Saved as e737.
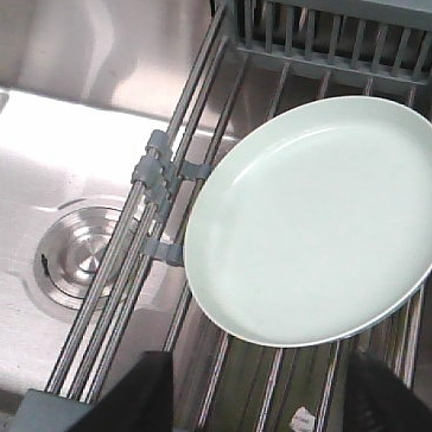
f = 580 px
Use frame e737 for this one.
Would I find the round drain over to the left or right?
Left.
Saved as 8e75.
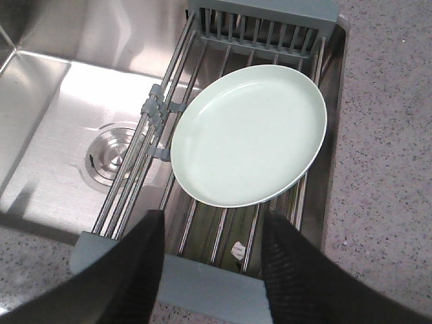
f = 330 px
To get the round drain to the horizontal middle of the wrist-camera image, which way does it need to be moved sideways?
Right.
